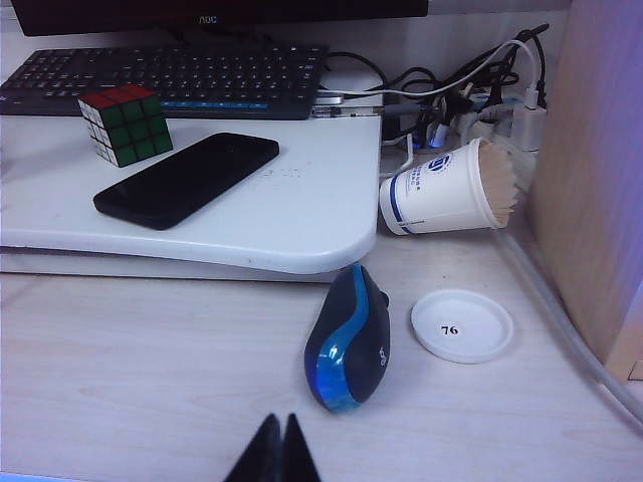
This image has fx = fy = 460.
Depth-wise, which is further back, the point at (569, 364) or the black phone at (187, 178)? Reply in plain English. Comparing the point at (569, 364) with the black phone at (187, 178), the object at greater depth is the black phone at (187, 178).
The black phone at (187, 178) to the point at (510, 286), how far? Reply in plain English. A string stretched from the black phone at (187, 178) to the point at (510, 286) would measure 28.2 centimeters.
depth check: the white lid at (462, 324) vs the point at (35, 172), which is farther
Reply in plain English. As for the white lid at (462, 324) and the point at (35, 172), the farther away is the point at (35, 172).
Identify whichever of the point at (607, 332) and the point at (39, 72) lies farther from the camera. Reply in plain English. Of the point at (607, 332) and the point at (39, 72), the more remote from the camera is the point at (39, 72).
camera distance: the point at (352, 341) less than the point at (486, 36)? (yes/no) yes
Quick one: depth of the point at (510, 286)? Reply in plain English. The point at (510, 286) is at a depth of 36.2 centimeters.
